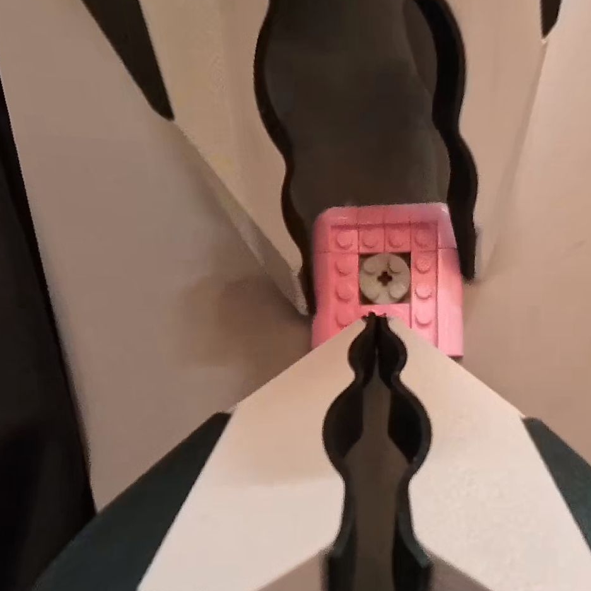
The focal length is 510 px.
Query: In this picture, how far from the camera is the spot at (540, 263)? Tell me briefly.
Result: Looks like 15.1 cm.
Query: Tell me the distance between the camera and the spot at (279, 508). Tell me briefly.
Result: Looks like 7.4 cm.
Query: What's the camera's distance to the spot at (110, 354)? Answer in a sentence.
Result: Its depth is about 18.7 cm.
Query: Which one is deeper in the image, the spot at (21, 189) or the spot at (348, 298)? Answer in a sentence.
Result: That's the spot at (21, 189).
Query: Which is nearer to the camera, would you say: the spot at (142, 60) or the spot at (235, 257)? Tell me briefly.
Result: The spot at (142, 60), it seems.
